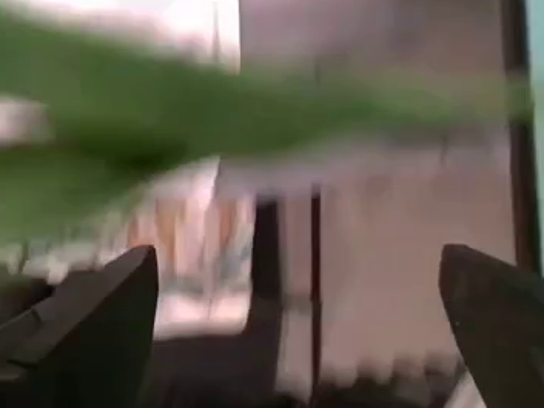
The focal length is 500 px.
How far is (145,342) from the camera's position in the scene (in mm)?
97

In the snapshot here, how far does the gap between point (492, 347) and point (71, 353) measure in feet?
0.227

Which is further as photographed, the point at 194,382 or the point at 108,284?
the point at 194,382

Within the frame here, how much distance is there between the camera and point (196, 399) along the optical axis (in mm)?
453

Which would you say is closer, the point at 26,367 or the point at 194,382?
the point at 26,367

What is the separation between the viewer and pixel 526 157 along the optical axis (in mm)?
284

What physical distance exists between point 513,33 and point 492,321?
257 millimetres

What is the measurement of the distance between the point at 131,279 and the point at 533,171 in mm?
260

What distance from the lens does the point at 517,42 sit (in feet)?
0.949

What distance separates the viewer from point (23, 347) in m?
0.063

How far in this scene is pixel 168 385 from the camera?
1.490 feet

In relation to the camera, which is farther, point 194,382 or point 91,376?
point 194,382

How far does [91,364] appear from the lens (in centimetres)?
7.3

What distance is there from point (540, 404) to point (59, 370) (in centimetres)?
6.9

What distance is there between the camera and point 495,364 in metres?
0.088

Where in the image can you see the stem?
(114, 97)

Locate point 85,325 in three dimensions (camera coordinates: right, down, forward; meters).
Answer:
(-0.026, 0.017, 0.070)

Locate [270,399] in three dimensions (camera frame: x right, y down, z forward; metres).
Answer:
(-0.002, 0.181, 0.471)
